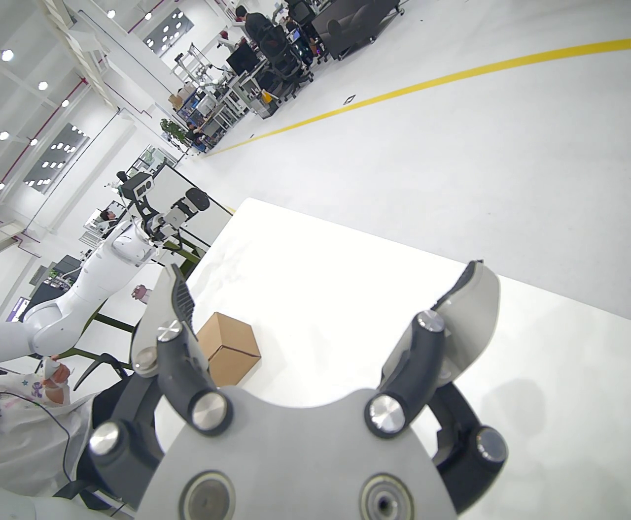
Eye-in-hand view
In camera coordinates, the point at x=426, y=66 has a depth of 1.8 m.
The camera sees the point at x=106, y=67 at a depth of 4.6 m.
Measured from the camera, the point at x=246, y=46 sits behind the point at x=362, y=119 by 1.4 m.
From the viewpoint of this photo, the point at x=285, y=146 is 2.8 m away.
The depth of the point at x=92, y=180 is 5.0 m.
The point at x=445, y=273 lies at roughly 0.3 m from the camera.
